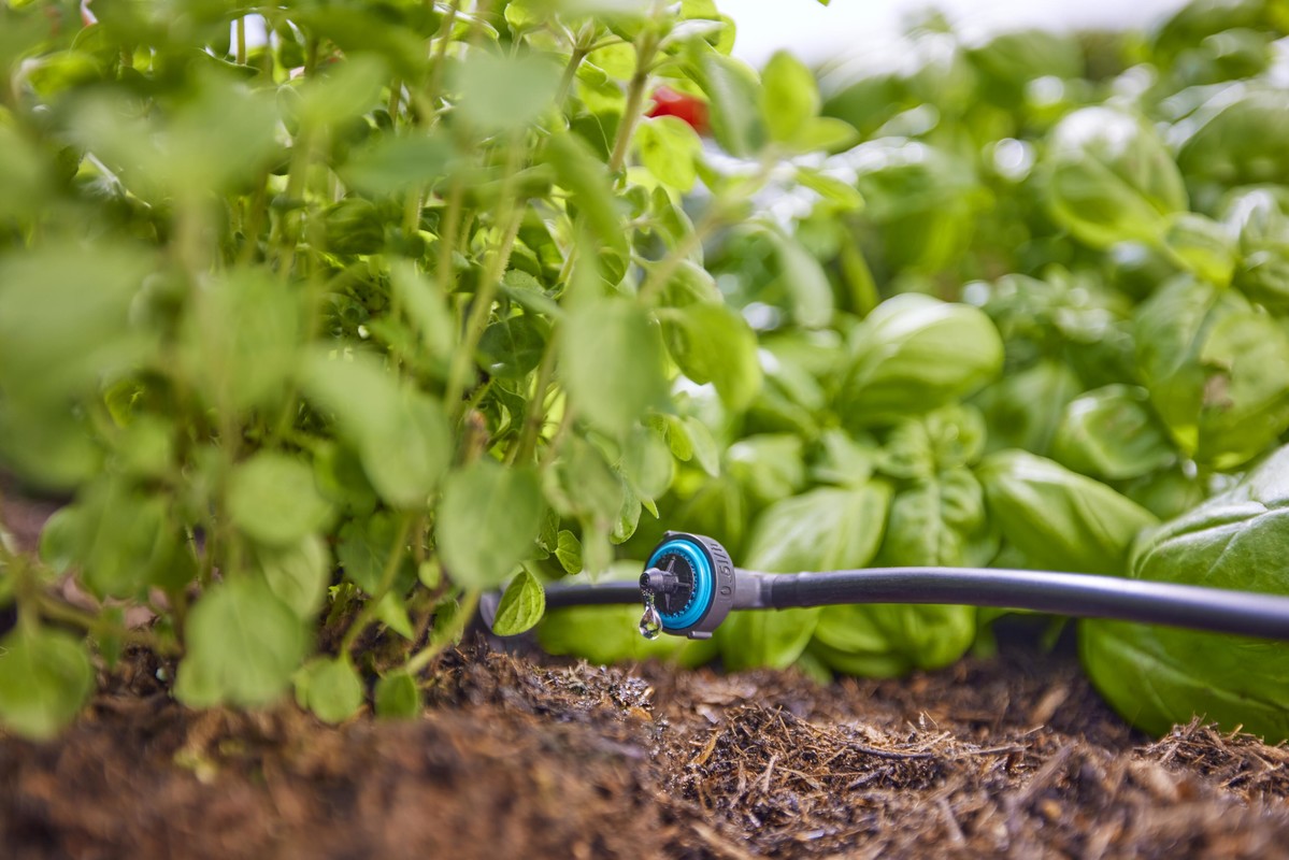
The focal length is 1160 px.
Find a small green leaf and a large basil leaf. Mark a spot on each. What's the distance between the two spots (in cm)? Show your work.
Small green leaf: pixel (384, 426), depth ≈ 13.7 cm
Large basil leaf: pixel (802, 550), depth ≈ 27.4 cm
Gap across the image ≈ 7.4 cm
Depth gap = 27.4 − 13.7 = 13.7 cm
Distance = √(gap across the image² + depth gap²) = √(7.4² + 13.7²) = 15.6 cm
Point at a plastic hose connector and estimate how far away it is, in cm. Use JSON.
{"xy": [692, 584], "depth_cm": 21.9}
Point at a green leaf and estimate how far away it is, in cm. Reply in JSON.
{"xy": [1060, 515], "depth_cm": 27.4}
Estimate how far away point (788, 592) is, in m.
0.230
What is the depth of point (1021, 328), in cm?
33.4
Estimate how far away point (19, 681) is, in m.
0.147
